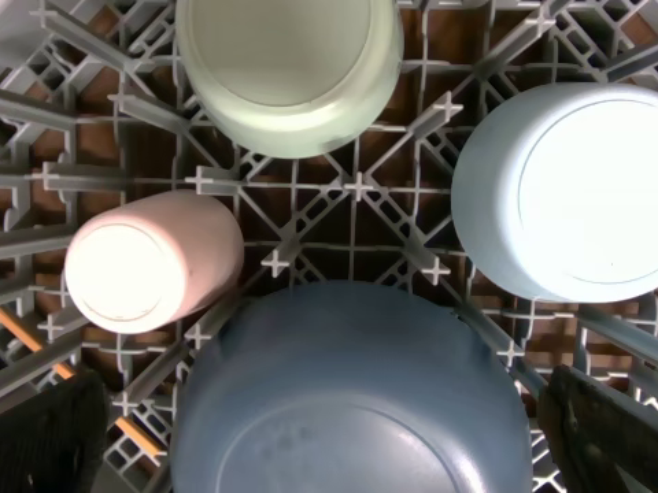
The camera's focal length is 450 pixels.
Give me the range from the camera to pixel column 512, row 407. [centimeters]
Answer: 21.8
Can you tell if pixel column 351, row 273 is more than 10 cm away from the camera?
Answer: Yes
depth of pixel column 295, row 199
[centimeters]
Answer: 28.4
If you stretched a string from pixel column 351, row 273 straight to pixel column 528, row 303, how long would it be? [centimeters]
Answer: 11.2
Checking: how far is pixel column 631, row 277 from my camera right now? [centimeters]
Answer: 20.3
which one is more distant pixel column 139, row 388 or pixel column 528, row 303
Answer: pixel column 528, row 303
Work out how far pixel column 128, row 377 is from the camera's viewpoint. [centimeters]
Answer: 30.1
